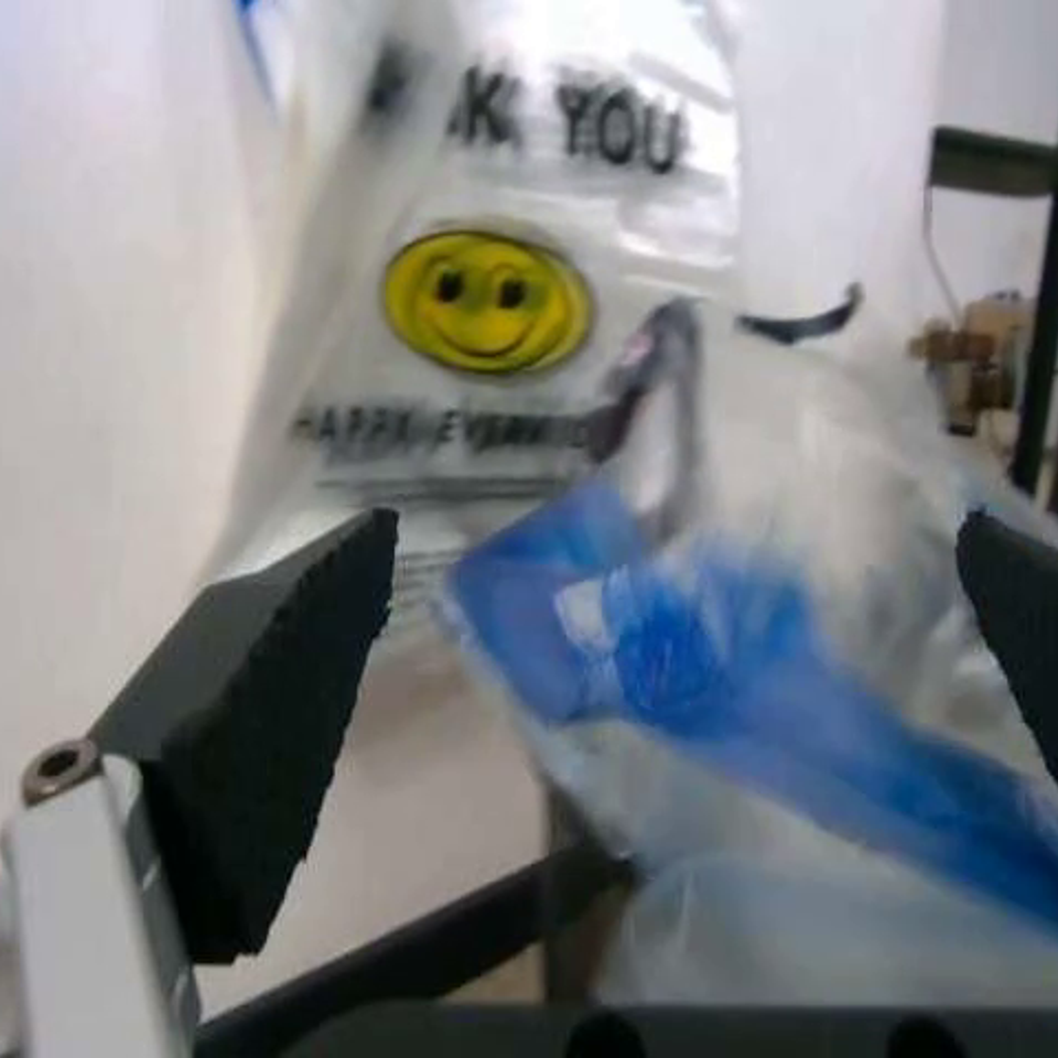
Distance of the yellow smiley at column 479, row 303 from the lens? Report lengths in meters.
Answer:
0.412 m
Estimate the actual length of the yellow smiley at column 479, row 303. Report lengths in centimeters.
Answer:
12.1 cm
